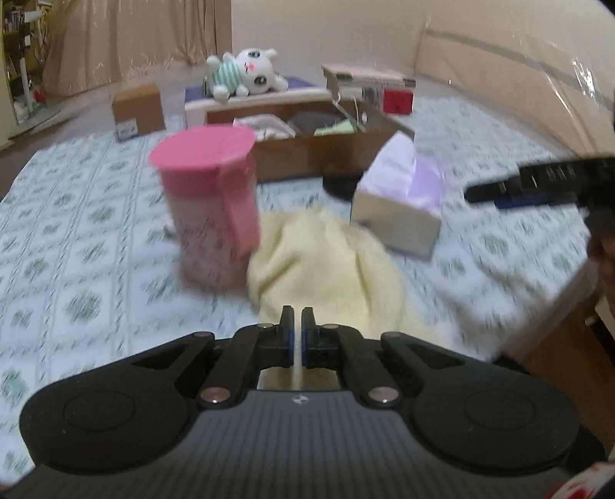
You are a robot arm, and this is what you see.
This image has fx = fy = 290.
distance the spot at 497,269 to the spot at 97,245 (cm) ... 50.6
depth at the spot at 497,269 (cm) ... 29.1
est. distance the spot at 407,60 to the spot at 356,395 (cm) ... 206.9
